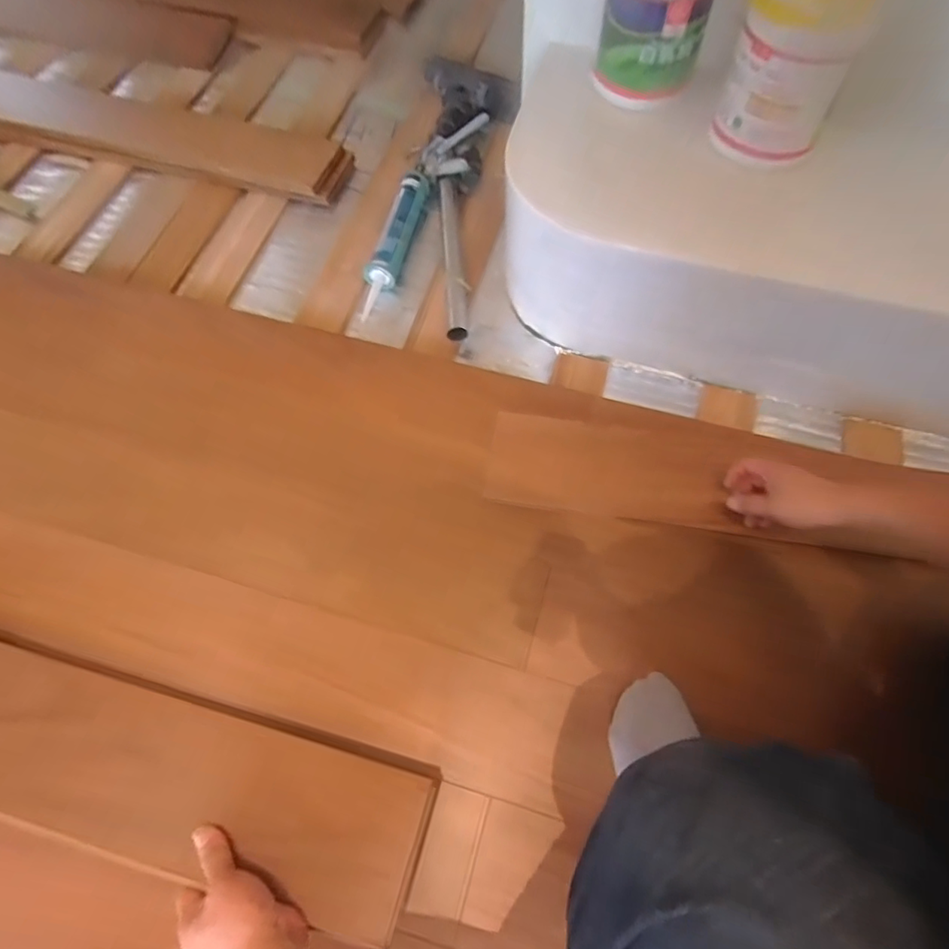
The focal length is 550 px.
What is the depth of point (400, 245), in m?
0.932
